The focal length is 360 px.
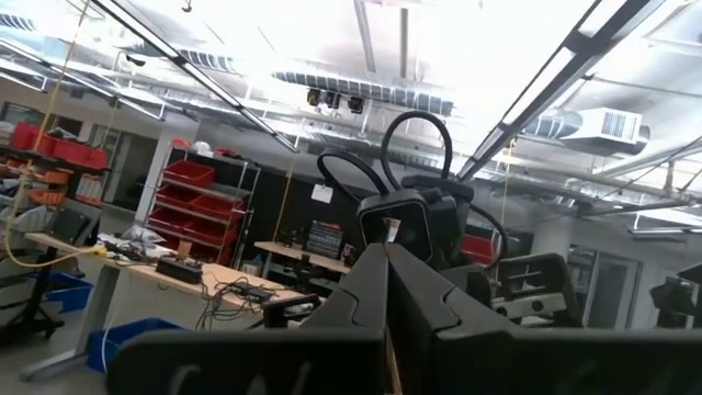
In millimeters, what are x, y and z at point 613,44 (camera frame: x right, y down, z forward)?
(1191, -716, 1609)

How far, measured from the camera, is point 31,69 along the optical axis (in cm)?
503.0

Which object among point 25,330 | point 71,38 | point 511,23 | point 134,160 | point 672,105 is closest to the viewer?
point 25,330

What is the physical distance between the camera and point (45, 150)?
2.24 m

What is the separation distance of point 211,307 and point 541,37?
10.426 feet

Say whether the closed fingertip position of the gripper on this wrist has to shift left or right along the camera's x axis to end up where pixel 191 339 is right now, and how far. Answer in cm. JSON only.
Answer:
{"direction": "left", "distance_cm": 2.6}

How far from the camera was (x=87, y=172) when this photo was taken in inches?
97.18

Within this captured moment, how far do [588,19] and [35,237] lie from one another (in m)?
3.19

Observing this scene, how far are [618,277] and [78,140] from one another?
5.99m

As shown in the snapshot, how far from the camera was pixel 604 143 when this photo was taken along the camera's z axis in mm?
3577

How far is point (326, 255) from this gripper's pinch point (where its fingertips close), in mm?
4855

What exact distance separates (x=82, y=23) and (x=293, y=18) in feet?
8.53

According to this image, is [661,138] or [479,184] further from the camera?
[479,184]

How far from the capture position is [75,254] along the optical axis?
205.2cm

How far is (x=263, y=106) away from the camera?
4835 millimetres

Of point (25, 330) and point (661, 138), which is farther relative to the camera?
point (661, 138)

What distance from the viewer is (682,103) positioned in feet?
10.51

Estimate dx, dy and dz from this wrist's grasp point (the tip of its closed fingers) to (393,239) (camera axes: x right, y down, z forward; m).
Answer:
(0.016, 0.007, 0.128)

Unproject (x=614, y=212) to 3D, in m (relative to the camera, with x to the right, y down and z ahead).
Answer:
(3.631, 0.162, 4.890)

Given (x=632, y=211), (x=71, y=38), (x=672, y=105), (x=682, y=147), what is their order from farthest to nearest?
1. (x=632, y=211)
2. (x=71, y=38)
3. (x=682, y=147)
4. (x=672, y=105)

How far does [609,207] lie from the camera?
474.7 cm

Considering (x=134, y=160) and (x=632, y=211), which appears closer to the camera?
(x=632, y=211)

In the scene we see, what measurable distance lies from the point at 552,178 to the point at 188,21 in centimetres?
477.5

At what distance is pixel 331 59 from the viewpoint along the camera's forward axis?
13.584 ft

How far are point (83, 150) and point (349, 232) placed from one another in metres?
3.23

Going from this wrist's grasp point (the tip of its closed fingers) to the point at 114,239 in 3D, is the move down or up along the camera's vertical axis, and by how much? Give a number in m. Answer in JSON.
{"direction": "down", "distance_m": 0.240}

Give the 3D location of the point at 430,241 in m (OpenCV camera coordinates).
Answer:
(0.050, 0.027, 0.233)
